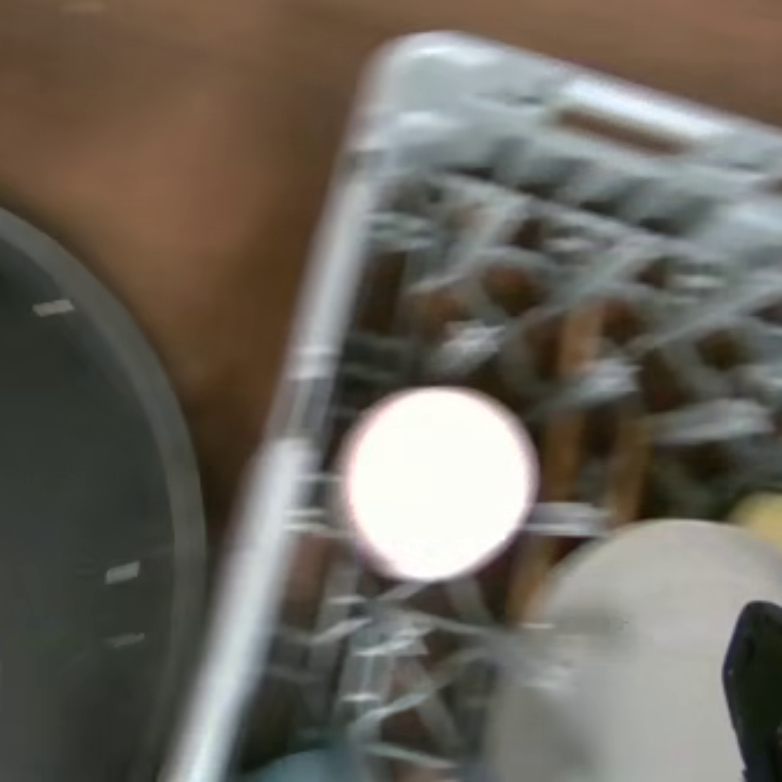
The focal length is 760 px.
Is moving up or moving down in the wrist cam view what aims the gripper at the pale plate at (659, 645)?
down

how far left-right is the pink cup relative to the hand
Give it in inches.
right 1.0

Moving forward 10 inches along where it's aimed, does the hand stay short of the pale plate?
No

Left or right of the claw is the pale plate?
right

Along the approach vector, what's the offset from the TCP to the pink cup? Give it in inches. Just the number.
5.4

